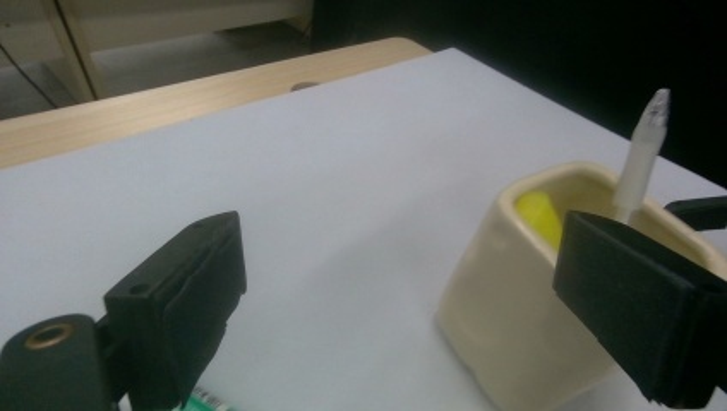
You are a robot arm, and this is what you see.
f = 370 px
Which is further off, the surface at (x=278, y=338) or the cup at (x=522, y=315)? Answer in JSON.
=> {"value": "surface at (x=278, y=338)"}
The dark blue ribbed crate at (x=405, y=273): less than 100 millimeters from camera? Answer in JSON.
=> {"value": null}
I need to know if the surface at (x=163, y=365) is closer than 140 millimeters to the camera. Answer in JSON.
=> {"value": true}
